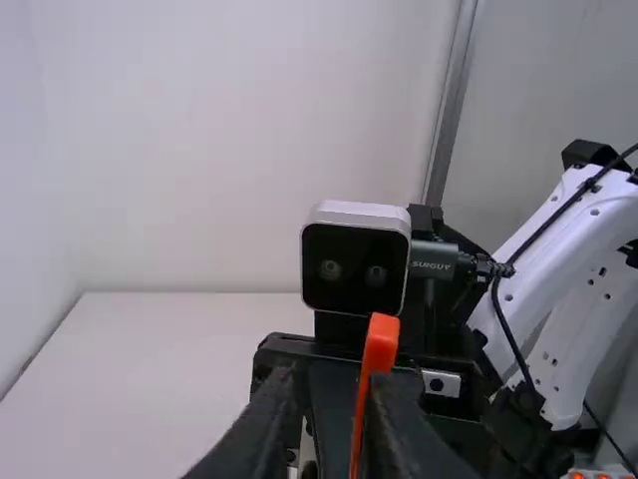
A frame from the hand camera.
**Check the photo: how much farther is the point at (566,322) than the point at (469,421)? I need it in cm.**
22.1 cm

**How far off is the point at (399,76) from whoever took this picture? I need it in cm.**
82.4 cm

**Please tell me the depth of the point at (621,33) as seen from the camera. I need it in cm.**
84.0 cm

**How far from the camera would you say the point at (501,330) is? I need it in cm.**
29.4 cm

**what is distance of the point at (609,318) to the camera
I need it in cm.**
37.1 cm

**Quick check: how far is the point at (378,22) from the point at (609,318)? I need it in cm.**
67.7 cm

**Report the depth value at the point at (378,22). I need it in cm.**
77.5 cm

